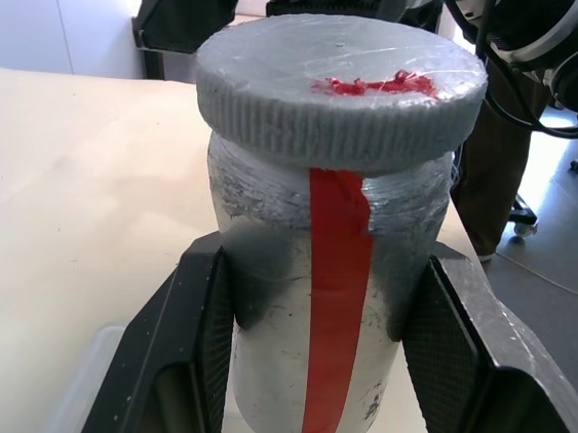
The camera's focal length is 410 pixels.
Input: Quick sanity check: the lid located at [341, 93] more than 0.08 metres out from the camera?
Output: No.
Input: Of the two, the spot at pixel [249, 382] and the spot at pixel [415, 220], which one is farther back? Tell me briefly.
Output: Looks like the spot at pixel [249, 382].
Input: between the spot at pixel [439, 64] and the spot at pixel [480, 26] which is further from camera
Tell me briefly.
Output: The spot at pixel [480, 26] is the more distant one.
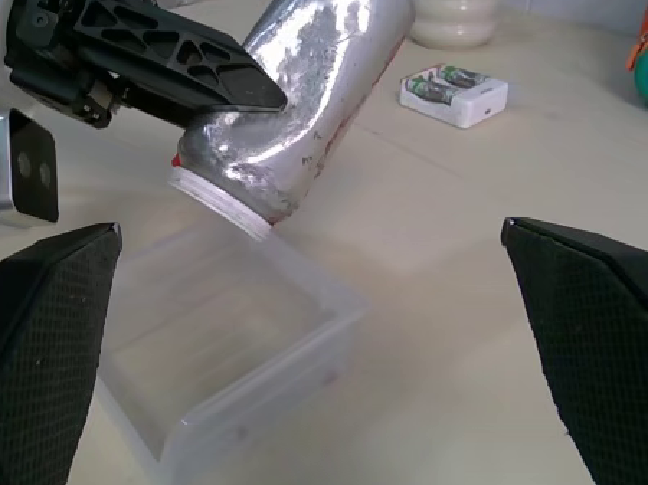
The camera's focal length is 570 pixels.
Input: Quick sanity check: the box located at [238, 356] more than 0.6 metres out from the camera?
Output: No.
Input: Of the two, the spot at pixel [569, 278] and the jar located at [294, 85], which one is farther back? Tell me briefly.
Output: Looks like the jar located at [294, 85].
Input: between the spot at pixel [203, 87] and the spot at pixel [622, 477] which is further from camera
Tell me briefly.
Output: The spot at pixel [203, 87] is the more distant one.
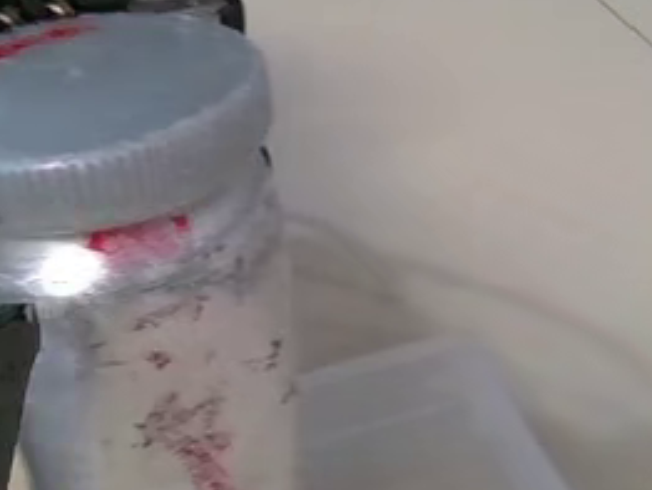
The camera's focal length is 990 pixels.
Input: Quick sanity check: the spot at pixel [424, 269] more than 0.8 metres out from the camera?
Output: No.
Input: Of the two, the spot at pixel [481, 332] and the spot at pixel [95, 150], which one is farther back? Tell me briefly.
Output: Looks like the spot at pixel [481, 332].
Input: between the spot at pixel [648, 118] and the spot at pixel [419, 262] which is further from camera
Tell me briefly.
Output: The spot at pixel [648, 118] is the more distant one.
